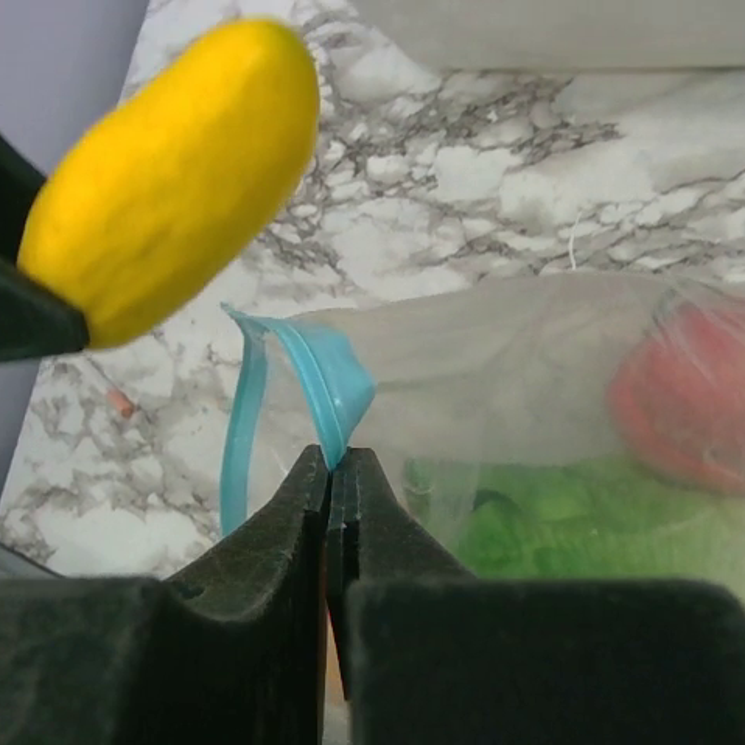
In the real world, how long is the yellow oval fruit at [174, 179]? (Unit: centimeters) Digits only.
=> 9.6
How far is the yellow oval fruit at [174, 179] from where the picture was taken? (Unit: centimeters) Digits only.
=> 17.8
